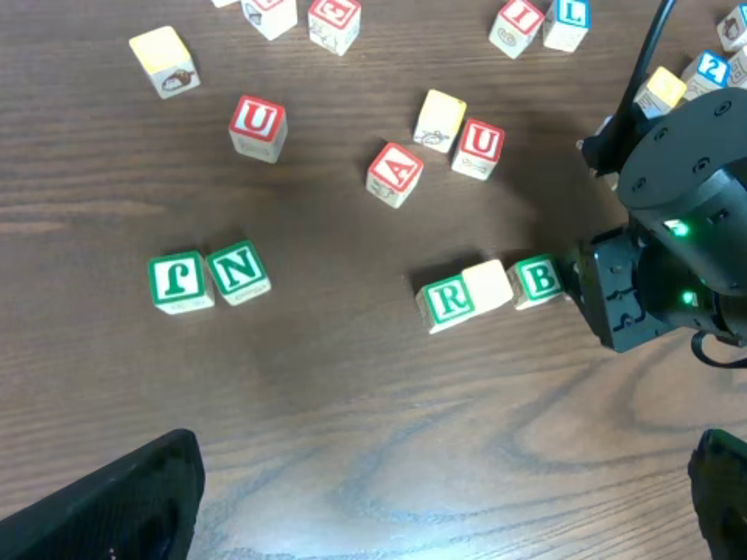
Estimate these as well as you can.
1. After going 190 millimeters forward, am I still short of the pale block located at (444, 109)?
yes
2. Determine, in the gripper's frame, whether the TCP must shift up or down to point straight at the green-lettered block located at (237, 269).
down
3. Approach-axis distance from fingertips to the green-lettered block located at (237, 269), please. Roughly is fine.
approximately 216 millimeters
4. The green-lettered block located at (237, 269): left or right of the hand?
left
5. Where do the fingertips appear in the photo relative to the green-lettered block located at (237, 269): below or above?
below
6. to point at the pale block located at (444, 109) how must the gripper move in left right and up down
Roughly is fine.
right 1 millimeter and up 21 millimeters
